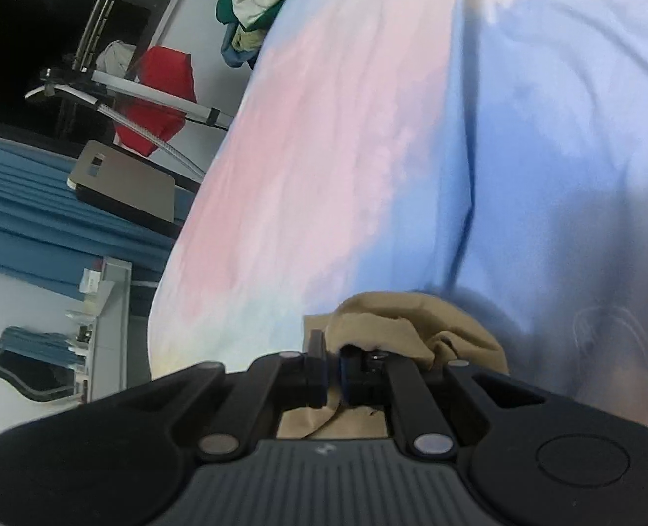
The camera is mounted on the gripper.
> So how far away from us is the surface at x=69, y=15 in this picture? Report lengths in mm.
1163 millimeters
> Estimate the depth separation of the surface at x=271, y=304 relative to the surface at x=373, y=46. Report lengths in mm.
62 millimeters
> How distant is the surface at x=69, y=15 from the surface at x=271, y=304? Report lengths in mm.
1928 millimeters
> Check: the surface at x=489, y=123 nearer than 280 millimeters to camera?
yes
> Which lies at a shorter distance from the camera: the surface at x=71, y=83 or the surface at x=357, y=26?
the surface at x=357, y=26
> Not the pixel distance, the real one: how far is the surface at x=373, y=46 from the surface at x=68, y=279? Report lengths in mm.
2158 millimeters
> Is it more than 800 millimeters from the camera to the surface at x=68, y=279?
yes
